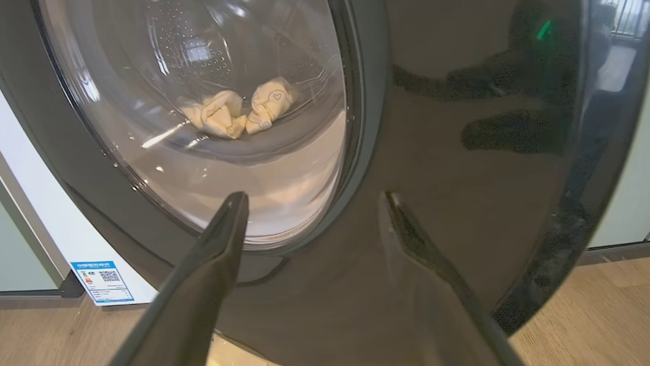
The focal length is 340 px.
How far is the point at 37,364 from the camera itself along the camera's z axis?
0.56 metres

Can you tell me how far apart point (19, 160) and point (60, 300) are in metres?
0.38

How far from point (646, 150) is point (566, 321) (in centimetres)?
32.2

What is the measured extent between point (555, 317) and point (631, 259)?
276 mm

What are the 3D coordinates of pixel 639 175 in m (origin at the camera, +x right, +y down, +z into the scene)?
(0.499, -0.011, 0.538)

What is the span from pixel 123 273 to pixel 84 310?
17.5 centimetres

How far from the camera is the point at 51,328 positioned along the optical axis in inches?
24.12

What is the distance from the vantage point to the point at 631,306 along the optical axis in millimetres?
650

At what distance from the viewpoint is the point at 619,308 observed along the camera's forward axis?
2.121 feet

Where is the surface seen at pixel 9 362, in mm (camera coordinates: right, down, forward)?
(-535, 307, 563)

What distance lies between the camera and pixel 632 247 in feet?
2.25

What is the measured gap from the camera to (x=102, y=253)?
521mm

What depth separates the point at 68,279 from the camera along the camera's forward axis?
572 millimetres

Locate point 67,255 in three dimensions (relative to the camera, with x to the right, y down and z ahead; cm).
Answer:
(-39.5, 11.2, 51.6)

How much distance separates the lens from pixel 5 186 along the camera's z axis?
1.402ft

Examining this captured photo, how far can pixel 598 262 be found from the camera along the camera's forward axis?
73.1 centimetres
